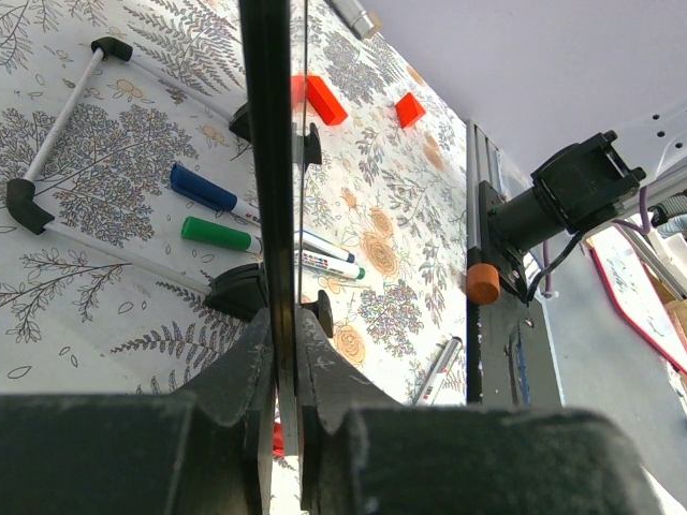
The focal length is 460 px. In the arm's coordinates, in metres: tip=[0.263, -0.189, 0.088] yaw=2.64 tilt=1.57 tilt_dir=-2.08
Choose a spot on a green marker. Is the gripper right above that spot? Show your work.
Green marker: at (220, 234)
Spot straight below the gripper: (173, 403)
Gap right in the picture ≈ 0.007 m
Gap up in the picture ≈ 0.099 m
Picture right, in the arm's axes = (cos(yaw), sin(yaw)) = (cos(2.64), sin(2.64)) = (-0.877, 0.481)
Picture up, in the arm's axes = (-sin(yaw), cos(yaw)) = (-0.481, -0.877)
Move = gap right * picture right + gap up * picture up = 0.007 * (-0.877, 0.481) + 0.099 * (-0.481, -0.877) = (-0.054, -0.083) m
Goal = tip + move = (0.263, -0.189) + (-0.054, -0.083) = (0.209, -0.272) m
Distance to move = sqrt((-0.054)^2 + (-0.083)^2) = 0.099 m
Lined up (within 0.02 m)? 0.099 >= 0.02, so no
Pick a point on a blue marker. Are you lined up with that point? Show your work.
Blue marker: at (205, 191)
Spot straight below the gripper: (173, 403)
Gap right in the picture ≈ -0.007 m (as if seen from straight overhead; perspective puts the point's pixel right of the landing spot)
Gap up in the picture ≈ 0.124 m
Picture right, in the arm's axes = (cos(yaw), sin(yaw)) = (cos(2.64), sin(2.64)) = (-0.877, 0.481)
Picture up, in the arm's axes = (-sin(yaw), cos(yaw)) = (-0.481, -0.877)
Move = gap right * picture right + gap up * picture up = -0.007 * (-0.877, 0.481) + 0.124 * (-0.481, -0.877) = (-0.054, -0.112) m
Goal = tip + move = (0.263, -0.189) + (-0.054, -0.112) = (0.209, -0.301) m
Distance to move = sqrt((-0.054)^2 + (-0.112)^2) = 0.124 m
Lined up (within 0.02 m)? 0.124 >= 0.02, so no
